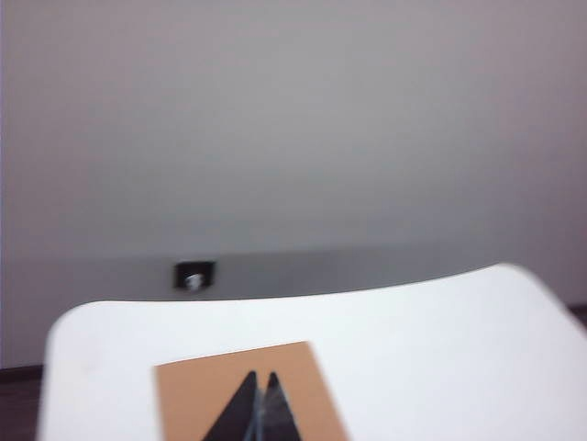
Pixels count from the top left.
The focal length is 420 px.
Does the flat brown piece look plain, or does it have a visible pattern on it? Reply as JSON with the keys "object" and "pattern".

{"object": "flat brown piece", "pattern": "plain"}

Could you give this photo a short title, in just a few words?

Gripper over a nearly bare surface

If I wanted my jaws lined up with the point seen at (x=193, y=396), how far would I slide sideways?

left by 4.1 inches

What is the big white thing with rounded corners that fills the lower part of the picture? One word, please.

Table

